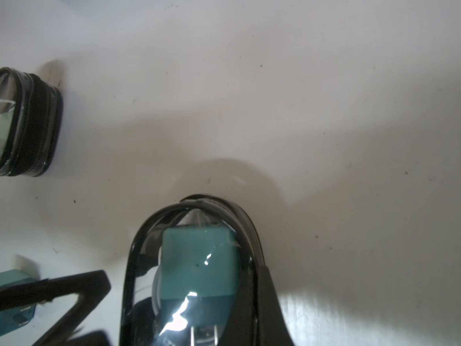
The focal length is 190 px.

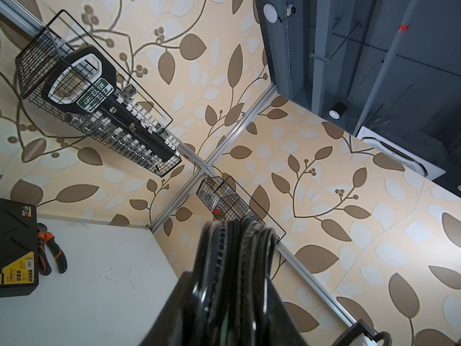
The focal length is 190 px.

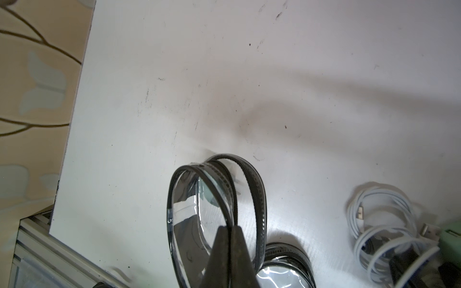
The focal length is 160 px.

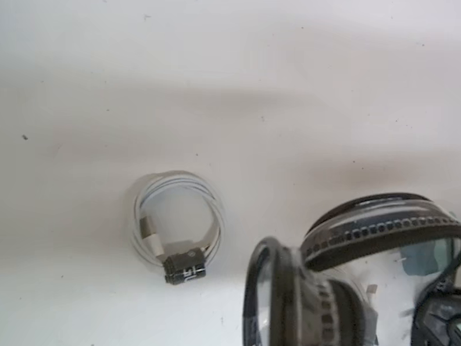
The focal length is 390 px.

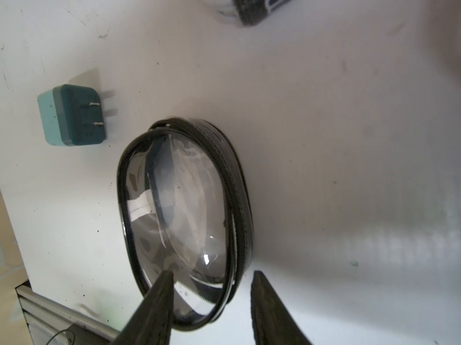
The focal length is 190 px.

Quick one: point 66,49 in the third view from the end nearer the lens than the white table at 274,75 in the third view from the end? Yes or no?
No
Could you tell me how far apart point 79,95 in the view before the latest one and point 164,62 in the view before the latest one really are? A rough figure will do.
Close to 0.06 meters.
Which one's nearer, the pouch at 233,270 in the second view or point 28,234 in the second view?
Closer: the pouch at 233,270 in the second view
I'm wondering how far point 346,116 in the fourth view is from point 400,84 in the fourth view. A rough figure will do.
Around 0.06 meters, point to point.
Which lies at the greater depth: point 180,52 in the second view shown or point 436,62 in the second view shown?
Point 436,62 in the second view shown is further away.
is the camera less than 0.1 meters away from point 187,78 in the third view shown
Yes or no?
No
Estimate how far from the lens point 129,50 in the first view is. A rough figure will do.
Close to 0.20 meters.
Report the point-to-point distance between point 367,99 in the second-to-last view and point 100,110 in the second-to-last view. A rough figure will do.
Approximately 0.21 meters.
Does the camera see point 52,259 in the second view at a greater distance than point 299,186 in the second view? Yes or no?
No
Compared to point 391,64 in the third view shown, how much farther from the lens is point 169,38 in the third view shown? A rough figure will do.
Point 169,38 in the third view shown is 0.07 meters farther back.
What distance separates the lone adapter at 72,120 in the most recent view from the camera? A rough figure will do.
Looks like 0.13 meters.
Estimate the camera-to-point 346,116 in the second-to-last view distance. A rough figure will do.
About 0.31 meters.
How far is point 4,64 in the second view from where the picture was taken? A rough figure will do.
0.37 meters.
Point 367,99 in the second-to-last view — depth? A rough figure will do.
It's 0.32 meters away.
